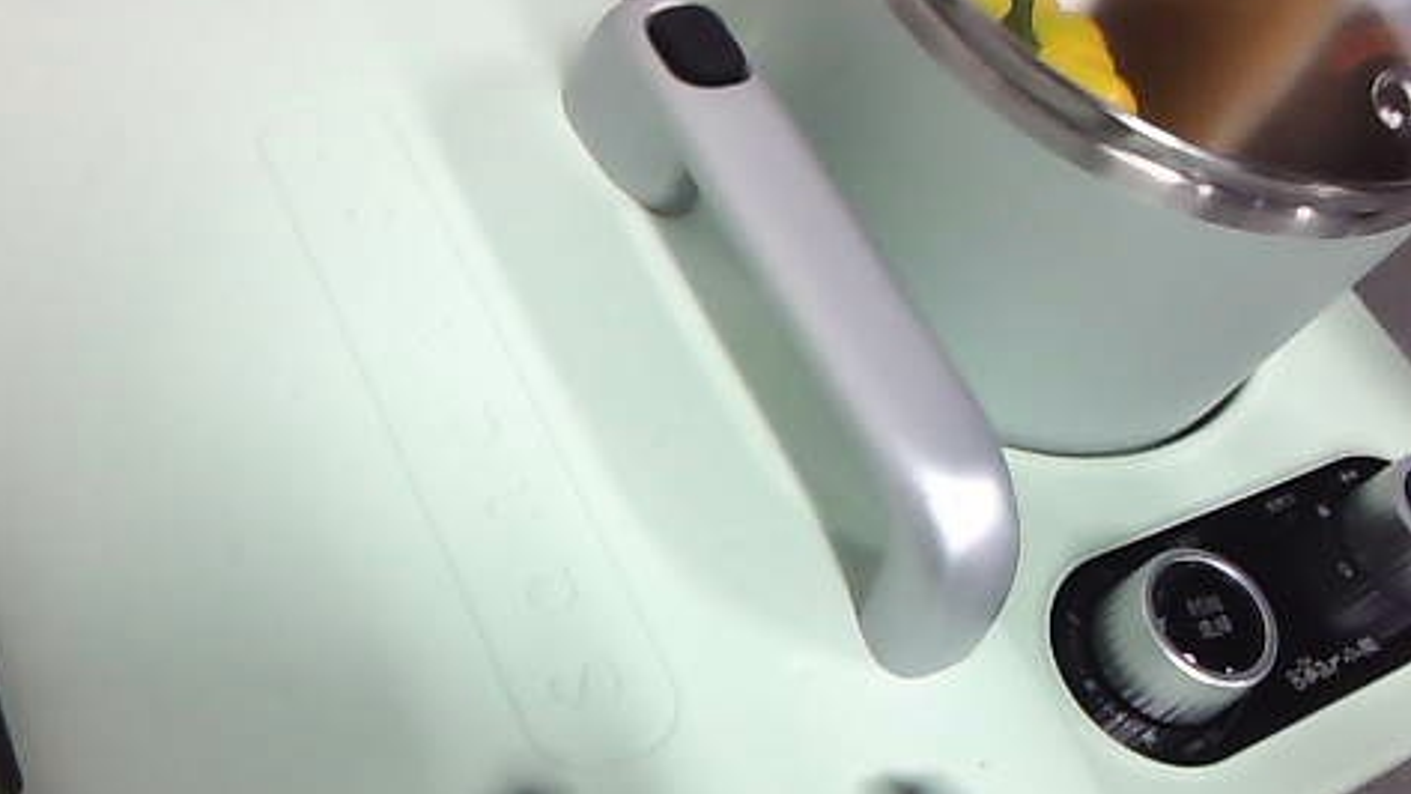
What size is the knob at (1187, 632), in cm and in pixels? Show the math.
Physical size ≈ 3.7 cm
Edge pixels: (1117, 690), (1250, 583)
Size in pixels = √((1250 - 1117)² + (690 - 583)²) = 171 px
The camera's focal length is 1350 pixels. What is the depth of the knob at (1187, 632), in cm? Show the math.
Distance from the camera = focal length × physical size / size in pixels = 1350 × 3.7 / 171 = 29.2 cm
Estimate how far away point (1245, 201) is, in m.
0.252
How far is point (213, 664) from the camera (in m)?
0.212
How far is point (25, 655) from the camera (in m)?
0.208
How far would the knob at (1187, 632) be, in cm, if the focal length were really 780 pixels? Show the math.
Distance from the camera = focal length × physical size / size in pixels = 780 × 3.7 / 171 = 16.9 cm
